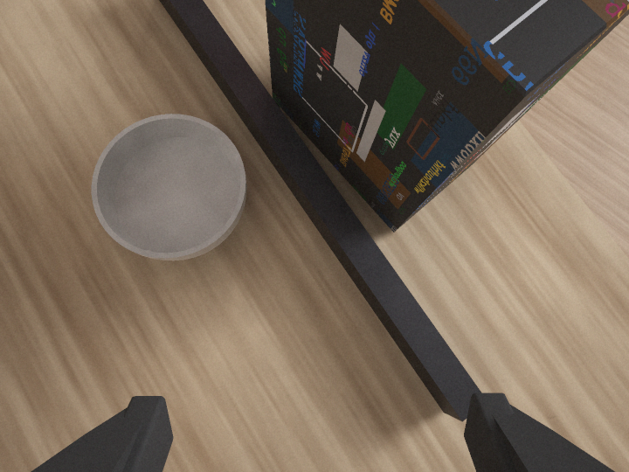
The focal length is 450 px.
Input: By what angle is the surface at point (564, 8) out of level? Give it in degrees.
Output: 0°
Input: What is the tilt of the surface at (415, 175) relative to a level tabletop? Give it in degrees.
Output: 90°
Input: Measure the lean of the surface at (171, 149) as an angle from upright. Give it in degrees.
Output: 90°
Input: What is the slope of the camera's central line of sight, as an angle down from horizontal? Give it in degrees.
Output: 77°
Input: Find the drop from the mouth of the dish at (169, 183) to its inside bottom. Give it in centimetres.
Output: 1.7 centimeters
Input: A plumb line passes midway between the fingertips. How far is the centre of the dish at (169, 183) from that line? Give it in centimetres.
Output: 10.6 centimeters
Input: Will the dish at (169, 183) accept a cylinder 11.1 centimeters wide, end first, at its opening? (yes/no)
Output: no
